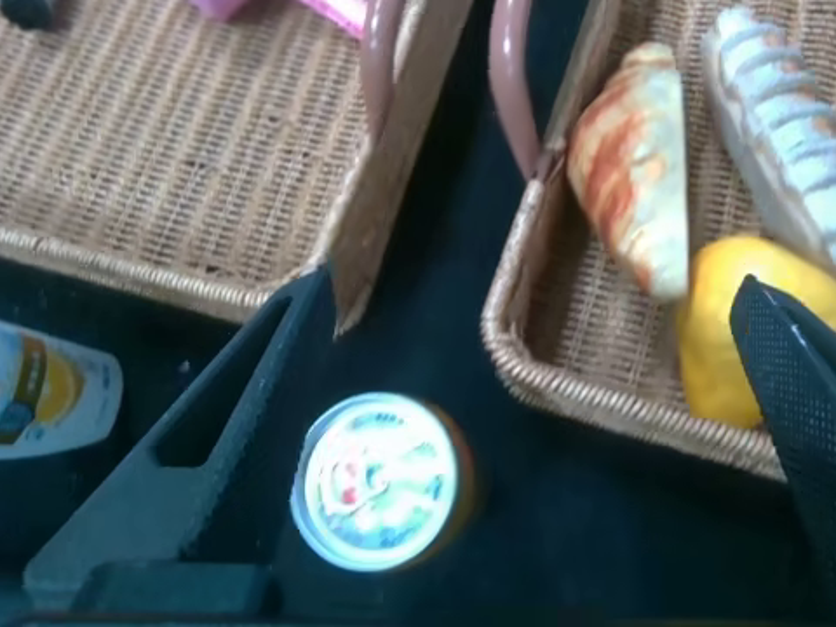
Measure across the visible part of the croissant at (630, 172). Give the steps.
Physical size ≈ 5.2 cm
Opposite edges: (568, 175), (685, 170)
Apparent size = sqrt((685 - 568)^2 + (175 - 170)^2) = 117 px
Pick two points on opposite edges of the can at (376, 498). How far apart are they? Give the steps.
Physical size ≈ 6.0 cm
Opposite edges: (373, 394), (379, 572)
Apparent size = sqrt((379 - 373)^2 + (572 - 394)^2) = 178 px
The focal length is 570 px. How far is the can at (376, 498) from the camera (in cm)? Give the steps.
Distance from the camera = focal length * physical size / apparent size = 570 * 6.0 / 178 = 19.2 cm
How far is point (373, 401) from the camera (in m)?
0.206
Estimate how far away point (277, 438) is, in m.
0.095
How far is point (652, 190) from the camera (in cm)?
22.6
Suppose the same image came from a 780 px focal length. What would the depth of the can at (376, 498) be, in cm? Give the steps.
Distance from the camera = focal length * physical size / apparent size = 780 * 6.0 / 178 = 26.3 cm
